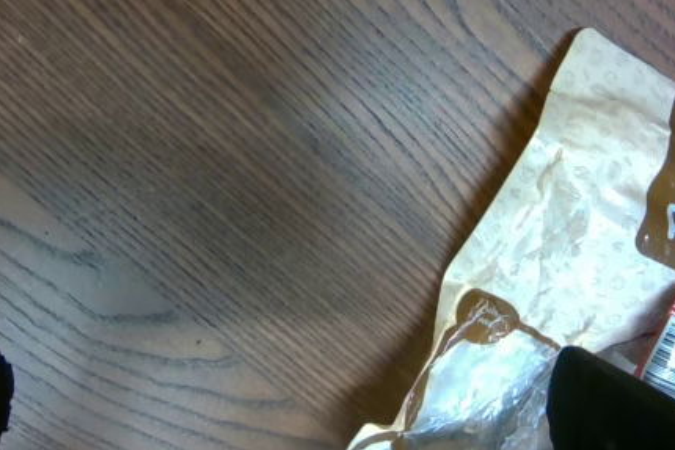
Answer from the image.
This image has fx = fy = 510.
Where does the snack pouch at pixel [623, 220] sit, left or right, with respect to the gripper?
Right

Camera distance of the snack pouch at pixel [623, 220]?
16.8 cm

